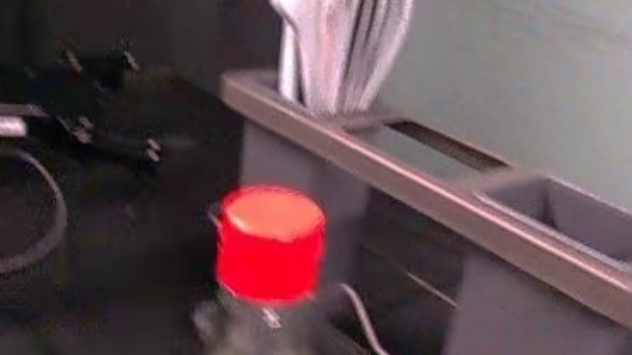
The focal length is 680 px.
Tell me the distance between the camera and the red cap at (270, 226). 7.2 inches.
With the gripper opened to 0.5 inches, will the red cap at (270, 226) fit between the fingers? No.
